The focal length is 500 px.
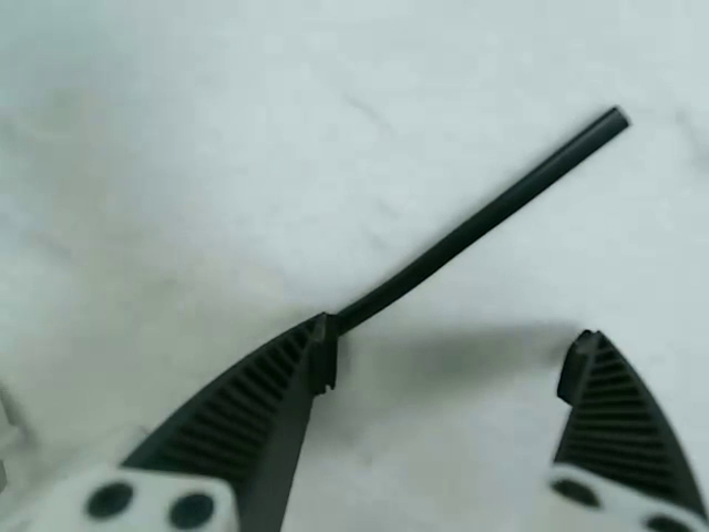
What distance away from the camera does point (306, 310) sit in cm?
14.2

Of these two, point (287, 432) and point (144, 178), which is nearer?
point (287, 432)

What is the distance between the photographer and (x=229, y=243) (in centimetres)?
13.5

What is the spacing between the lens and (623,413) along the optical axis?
0.102 m

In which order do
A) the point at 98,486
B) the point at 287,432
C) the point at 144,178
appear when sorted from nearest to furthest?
the point at 98,486, the point at 287,432, the point at 144,178

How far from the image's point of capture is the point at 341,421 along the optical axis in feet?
0.516

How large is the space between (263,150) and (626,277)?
10.0 cm

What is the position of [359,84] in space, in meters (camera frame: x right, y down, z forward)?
(-0.001, -0.042, 0.116)

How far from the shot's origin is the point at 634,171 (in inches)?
4.77

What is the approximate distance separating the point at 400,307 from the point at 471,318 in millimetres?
20

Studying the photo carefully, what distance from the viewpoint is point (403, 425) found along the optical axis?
0.515ft

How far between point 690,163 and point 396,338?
0.282ft

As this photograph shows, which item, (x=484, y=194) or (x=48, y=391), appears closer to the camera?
(x=484, y=194)

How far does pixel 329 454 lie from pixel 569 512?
3.84 inches

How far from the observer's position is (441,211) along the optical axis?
129 millimetres

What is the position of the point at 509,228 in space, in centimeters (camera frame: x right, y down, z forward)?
(3.8, -1.0, 12.9)

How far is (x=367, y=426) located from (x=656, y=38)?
0.128 metres

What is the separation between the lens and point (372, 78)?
115mm

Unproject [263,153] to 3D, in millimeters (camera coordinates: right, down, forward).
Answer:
(-25, -28, 125)

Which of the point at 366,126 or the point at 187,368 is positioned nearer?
the point at 366,126

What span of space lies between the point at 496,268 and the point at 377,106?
52mm

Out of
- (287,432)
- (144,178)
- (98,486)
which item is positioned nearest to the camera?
(98,486)

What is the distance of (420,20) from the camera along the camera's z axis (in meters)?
0.111
